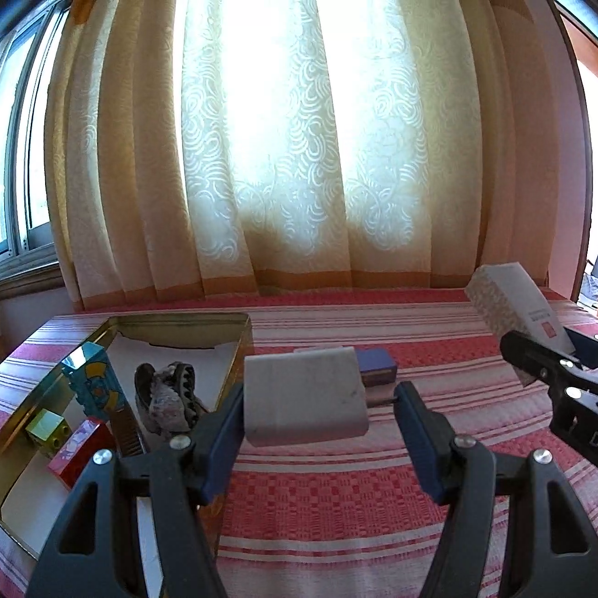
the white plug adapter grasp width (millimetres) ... 46
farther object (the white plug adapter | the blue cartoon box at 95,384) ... blue cartoon box
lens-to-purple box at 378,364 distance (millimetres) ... 261
